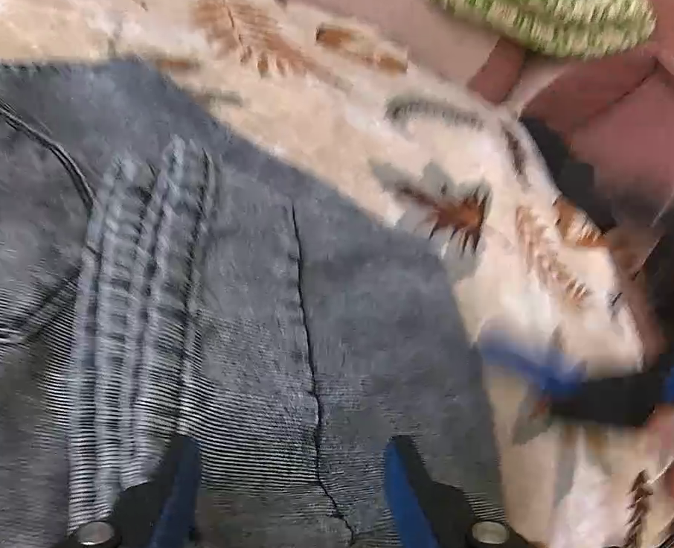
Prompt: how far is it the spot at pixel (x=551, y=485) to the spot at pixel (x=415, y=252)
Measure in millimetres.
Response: Approximately 177 millimetres.

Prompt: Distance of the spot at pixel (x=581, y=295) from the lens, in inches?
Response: Approximately 18.4 inches.

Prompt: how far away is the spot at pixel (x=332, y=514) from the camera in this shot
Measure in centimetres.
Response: Depth: 14.5 centimetres.

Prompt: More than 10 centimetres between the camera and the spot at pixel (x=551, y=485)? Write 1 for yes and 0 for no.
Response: 1

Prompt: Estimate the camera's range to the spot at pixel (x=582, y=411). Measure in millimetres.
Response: 210 millimetres.

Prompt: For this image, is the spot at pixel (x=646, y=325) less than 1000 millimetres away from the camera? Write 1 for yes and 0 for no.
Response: 1

